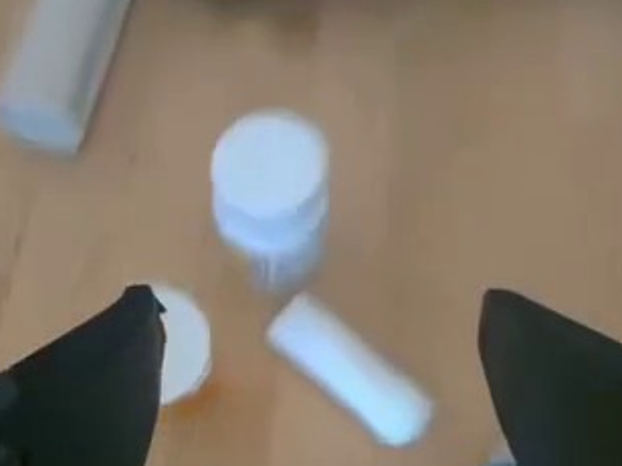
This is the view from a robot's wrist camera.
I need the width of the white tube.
I'd say 2.8 cm.
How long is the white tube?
Roughly 8.1 cm.
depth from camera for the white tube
Around 28.9 cm.
